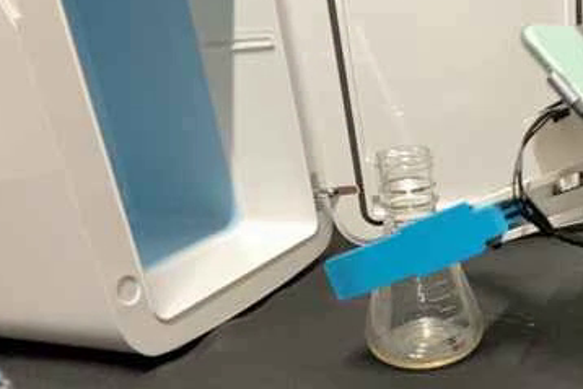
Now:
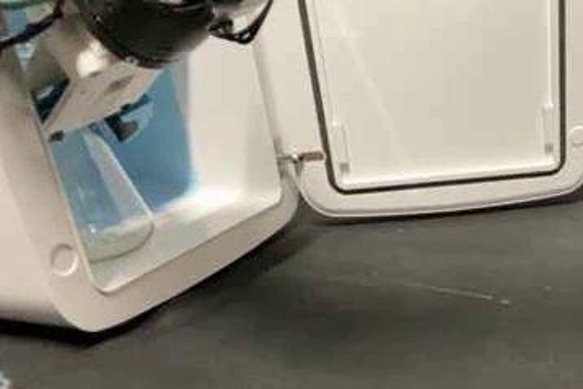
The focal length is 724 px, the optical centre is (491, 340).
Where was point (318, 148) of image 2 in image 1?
[352, 183]
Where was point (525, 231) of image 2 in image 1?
[548, 257]
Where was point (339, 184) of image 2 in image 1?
[371, 216]
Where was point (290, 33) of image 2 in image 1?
[327, 75]
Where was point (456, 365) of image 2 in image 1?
[486, 382]
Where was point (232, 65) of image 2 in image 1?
[271, 105]
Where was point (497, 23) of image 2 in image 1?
[520, 62]
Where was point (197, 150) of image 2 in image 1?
[240, 185]
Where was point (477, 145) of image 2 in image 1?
[502, 176]
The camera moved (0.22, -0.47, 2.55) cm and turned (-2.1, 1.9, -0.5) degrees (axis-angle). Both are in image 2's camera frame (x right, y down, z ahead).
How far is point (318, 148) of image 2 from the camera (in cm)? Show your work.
Match in image 1: (352, 183)
Lens distortion: small
Without the rotation = (352, 183) rotated by (2.1, -1.9, 0.5) degrees = (327, 152)
Parallax in x = 327 - 318 = 9 px, too small to triangulate
Estimated depth ~ 62.3 cm
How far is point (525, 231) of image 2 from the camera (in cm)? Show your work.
Match in image 1: (548, 257)
Lens distortion: small
Without the rotation = (548, 257) rotated by (2.1, -1.9, 0.5) degrees = (525, 231)
Parallax in x = 525 - 525 = 0 px, too small to triangulate
Estimated depth ~ 61.0 cm
